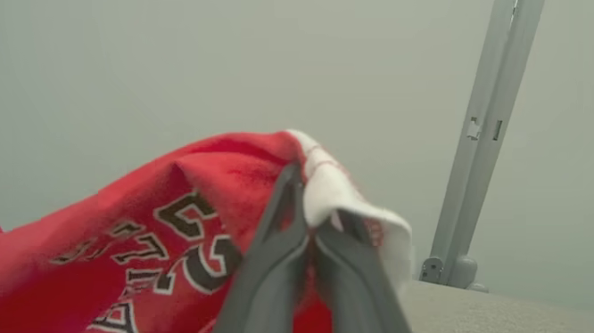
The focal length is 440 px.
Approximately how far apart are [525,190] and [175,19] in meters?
0.65

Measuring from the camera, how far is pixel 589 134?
0.69 m

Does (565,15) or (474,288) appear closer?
(565,15)

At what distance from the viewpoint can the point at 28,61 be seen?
767 mm

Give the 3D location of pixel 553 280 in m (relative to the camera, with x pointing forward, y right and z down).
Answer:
(0.786, 0.465, 0.206)

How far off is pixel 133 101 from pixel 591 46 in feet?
2.46

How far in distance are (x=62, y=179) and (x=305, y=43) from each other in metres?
0.54

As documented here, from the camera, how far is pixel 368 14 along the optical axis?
2.185 ft

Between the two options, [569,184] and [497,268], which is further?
[497,268]

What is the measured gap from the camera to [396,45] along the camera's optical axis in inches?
26.63

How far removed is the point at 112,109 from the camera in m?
0.78

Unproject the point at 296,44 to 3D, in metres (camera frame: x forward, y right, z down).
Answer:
(0.696, 0.001, -0.198)

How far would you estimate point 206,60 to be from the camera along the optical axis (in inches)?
28.50

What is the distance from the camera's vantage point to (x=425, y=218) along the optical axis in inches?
30.21

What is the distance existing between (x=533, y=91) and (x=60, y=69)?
800mm

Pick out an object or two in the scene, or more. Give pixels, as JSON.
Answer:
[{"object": "white band", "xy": [351, 199]}]

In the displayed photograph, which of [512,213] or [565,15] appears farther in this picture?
[512,213]

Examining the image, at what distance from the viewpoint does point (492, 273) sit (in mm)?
801
